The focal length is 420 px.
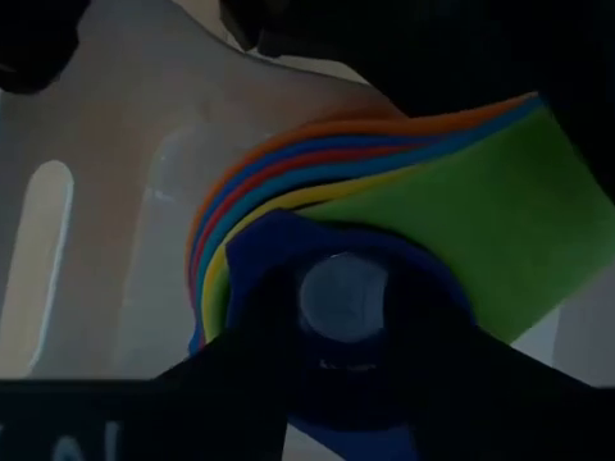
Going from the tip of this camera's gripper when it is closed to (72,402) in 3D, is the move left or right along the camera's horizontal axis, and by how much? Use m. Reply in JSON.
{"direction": "left", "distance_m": 0.030}

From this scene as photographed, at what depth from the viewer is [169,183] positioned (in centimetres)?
17.1

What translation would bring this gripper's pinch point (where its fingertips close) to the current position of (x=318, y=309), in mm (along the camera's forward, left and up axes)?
(-4, 8, 0)

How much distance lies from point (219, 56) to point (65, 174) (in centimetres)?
7.9

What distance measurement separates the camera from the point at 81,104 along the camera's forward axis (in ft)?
0.549

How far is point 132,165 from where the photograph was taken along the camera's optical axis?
0.170 meters

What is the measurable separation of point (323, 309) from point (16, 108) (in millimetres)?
151

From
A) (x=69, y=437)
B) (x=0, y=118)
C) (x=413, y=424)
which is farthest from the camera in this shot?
(x=0, y=118)

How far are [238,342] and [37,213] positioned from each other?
13.8cm

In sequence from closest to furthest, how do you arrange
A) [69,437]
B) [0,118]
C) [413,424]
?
[69,437] < [413,424] < [0,118]

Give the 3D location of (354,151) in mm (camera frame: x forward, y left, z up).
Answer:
(104, -12, 20)

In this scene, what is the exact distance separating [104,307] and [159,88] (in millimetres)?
93

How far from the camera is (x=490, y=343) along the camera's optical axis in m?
0.072

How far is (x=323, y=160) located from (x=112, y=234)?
0.347ft

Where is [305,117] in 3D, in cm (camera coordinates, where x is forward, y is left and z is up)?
(17.6, 0.1, 4.8)

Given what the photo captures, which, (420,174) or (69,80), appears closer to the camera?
(420,174)

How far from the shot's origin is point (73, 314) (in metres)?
0.167

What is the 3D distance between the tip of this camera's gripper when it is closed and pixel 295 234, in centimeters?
2.5

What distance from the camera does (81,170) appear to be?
0.550ft

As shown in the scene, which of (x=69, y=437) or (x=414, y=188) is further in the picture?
(x=414, y=188)

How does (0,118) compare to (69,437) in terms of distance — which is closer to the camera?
(69,437)

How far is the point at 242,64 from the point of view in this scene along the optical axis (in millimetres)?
175

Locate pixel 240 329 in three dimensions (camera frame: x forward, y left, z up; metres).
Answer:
(0.077, 0.012, -0.018)

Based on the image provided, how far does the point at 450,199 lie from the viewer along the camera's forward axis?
0.301ft

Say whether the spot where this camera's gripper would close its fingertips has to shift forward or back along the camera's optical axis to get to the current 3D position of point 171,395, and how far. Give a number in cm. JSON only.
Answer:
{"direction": "back", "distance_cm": 7.5}

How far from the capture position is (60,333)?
0.547 ft
